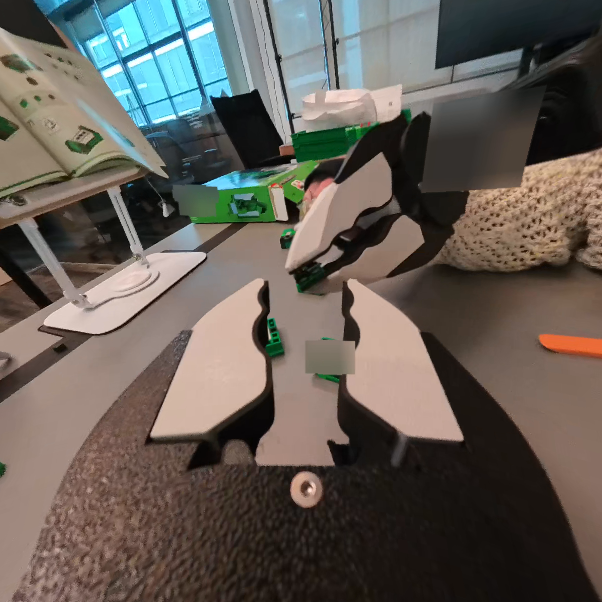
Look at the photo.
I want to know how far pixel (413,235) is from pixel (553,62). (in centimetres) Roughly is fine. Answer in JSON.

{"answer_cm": 10}

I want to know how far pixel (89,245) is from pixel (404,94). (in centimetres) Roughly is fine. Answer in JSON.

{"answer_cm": 431}

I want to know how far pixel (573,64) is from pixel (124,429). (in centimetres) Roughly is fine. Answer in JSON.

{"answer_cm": 21}

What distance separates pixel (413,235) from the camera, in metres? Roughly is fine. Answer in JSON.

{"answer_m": 0.18}

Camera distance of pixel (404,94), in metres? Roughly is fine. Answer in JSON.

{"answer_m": 3.47}

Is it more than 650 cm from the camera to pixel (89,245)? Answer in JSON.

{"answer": false}

